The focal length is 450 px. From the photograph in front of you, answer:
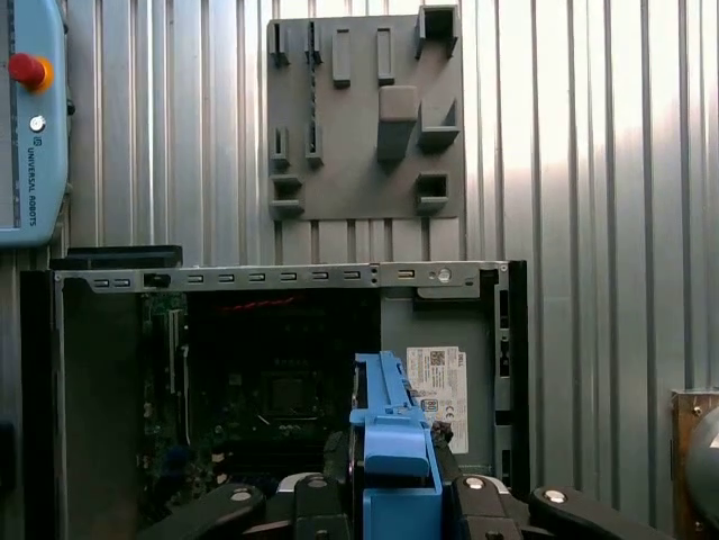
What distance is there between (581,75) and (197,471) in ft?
1.929

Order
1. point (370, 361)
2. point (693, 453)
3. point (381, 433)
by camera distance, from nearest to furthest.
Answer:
point (381, 433), point (370, 361), point (693, 453)

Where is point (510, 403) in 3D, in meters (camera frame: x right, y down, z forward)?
(0.105, 0.089, 0.309)

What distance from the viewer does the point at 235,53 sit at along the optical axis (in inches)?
19.04

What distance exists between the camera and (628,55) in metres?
0.471

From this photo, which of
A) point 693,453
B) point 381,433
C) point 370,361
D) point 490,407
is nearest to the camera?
point 381,433

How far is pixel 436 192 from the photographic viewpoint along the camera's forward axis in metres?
0.453

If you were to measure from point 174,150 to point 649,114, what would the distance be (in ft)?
1.691

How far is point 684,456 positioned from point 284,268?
0.458 metres

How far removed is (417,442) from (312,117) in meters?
0.402

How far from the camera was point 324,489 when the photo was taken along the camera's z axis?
0.105 metres

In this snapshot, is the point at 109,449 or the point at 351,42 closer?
the point at 109,449

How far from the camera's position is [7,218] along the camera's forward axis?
0.459 m

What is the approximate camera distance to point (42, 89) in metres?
0.449

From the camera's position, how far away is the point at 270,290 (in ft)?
1.049

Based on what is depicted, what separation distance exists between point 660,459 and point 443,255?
31.6 cm

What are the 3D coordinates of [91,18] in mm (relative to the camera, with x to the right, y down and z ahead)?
(-298, -285, 488)

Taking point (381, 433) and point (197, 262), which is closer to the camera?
point (381, 433)

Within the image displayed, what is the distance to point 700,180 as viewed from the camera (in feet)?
1.533

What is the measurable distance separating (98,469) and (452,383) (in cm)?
31.1

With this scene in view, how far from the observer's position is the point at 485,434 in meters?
0.318

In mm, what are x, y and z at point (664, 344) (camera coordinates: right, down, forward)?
(324, 74, 468)

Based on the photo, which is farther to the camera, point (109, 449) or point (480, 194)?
point (480, 194)
